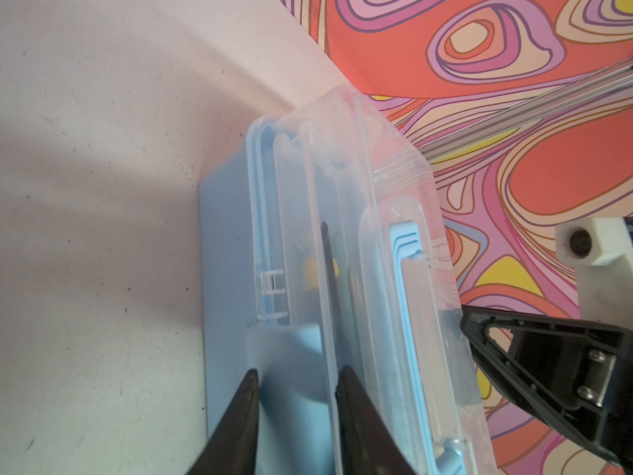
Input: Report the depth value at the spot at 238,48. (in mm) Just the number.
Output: 257
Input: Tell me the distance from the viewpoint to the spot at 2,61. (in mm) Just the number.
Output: 117
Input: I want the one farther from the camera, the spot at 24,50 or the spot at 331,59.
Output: spot at 331,59
